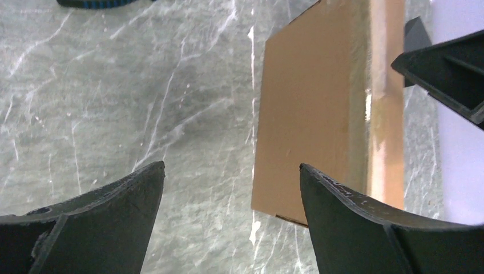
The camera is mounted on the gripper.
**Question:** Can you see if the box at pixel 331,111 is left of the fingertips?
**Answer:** no

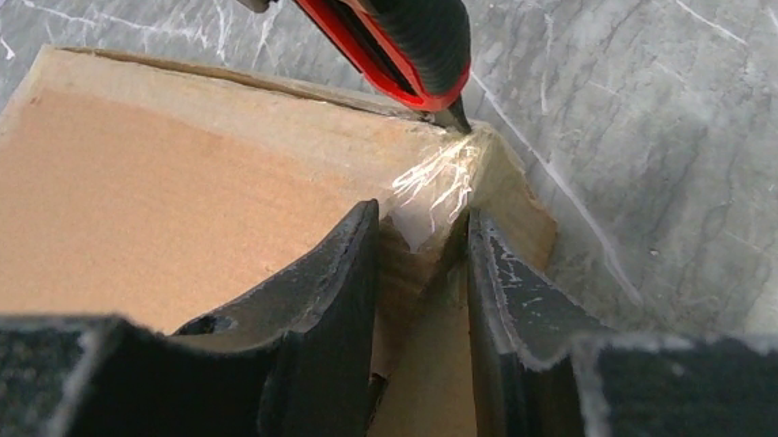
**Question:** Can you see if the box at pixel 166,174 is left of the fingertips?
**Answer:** yes

